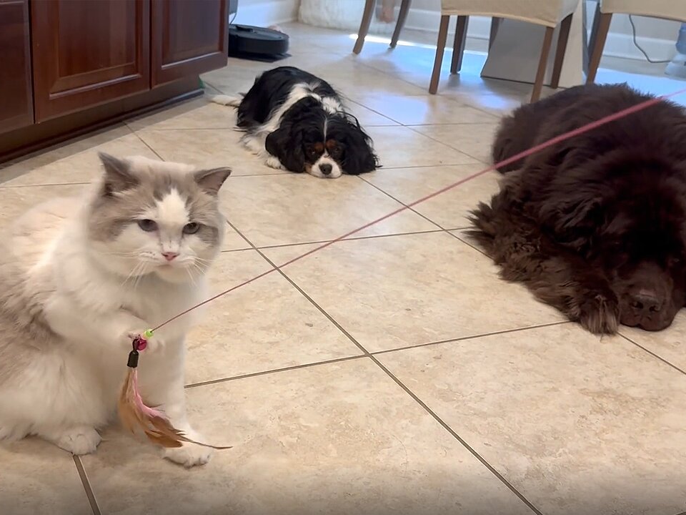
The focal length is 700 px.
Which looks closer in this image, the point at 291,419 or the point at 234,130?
the point at 291,419

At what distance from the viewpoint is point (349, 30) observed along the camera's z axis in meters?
6.50

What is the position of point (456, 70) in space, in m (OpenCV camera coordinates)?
(0.80, -1.31, 4.98)

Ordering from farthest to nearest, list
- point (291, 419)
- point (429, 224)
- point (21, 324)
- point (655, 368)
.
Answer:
point (429, 224) > point (655, 368) > point (291, 419) > point (21, 324)

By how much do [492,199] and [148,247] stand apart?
152cm

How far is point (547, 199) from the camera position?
202 centimetres

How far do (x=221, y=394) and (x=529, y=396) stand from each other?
62 centimetres

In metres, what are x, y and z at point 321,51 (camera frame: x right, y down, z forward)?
(-0.16, -1.53, 5.23)

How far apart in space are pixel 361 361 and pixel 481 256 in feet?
2.50

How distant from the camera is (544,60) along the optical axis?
3.86 m

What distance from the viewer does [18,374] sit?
3.37ft

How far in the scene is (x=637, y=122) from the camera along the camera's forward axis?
6.61 feet

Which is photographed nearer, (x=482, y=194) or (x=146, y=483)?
(x=146, y=483)

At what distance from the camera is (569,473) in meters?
1.23

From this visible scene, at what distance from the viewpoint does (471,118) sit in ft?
12.3

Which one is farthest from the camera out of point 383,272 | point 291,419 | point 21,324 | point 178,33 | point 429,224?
point 178,33

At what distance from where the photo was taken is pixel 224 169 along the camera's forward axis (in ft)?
3.31

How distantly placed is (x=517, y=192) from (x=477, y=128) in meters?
1.51

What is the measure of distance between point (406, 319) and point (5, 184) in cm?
135

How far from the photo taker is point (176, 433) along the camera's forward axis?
1062 millimetres

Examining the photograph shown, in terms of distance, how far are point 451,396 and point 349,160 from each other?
1.52 meters

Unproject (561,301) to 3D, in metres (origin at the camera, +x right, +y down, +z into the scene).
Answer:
(0.56, 0.11, 1.83)

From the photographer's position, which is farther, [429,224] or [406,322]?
[429,224]
